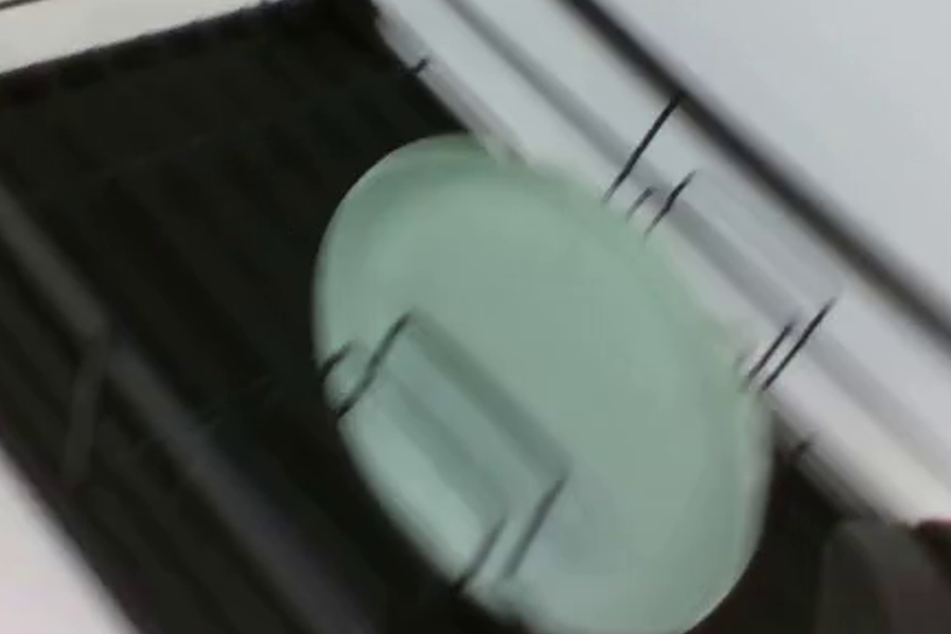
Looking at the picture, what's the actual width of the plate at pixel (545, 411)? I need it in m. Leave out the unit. 0.20
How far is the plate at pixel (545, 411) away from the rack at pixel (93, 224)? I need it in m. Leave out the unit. 0.22
